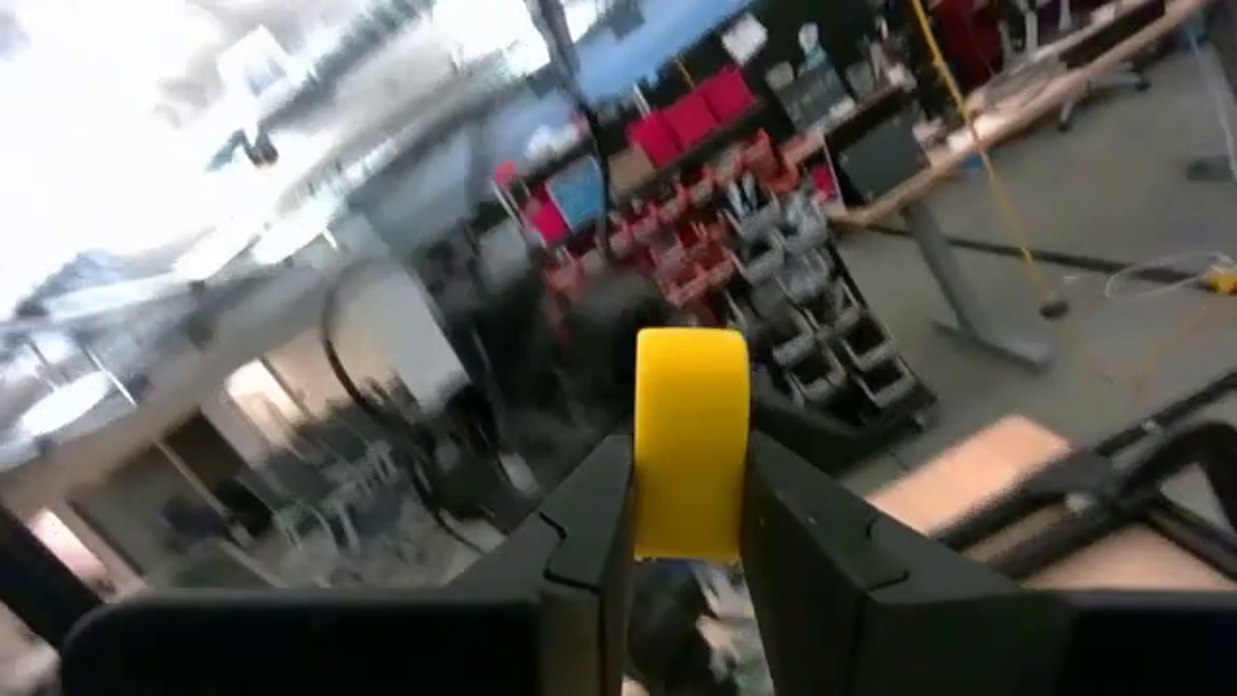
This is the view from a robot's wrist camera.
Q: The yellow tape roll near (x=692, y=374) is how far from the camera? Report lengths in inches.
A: 3.8 inches or so.
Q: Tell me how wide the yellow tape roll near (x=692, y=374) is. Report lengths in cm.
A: I'd say 1.7 centimetres.
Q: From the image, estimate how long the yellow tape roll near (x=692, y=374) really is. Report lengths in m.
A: 0.036 metres.
